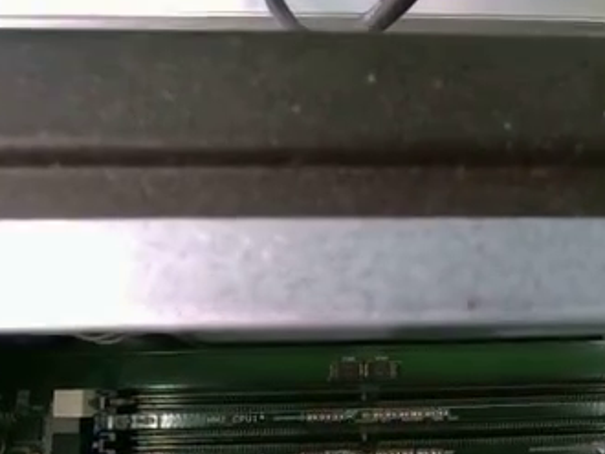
[request] Range to the surface at (x=72, y=17)? No need to be exact.
[reply] 25 centimetres
[request] What distance separates the surface at (x=44, y=259) from the camera? No need to be exact.
[reply] 5 centimetres
[request] How far is the surface at (x=50, y=431) from the surface at (x=479, y=401)? No need to be exact.
[reply] 11 centimetres
[request] how far is it the surface at (x=72, y=17) to the surface at (x=44, y=259)
No need to be exact.
[reply] 22 centimetres
[request] Could you work out the distance between the surface at (x=362, y=346) and the surface at (x=323, y=350)? No need to be exact.
[reply] 1 centimetre
[request] Say the depth of the surface at (x=479, y=401). No need to be exact.
[reply] 19 centimetres
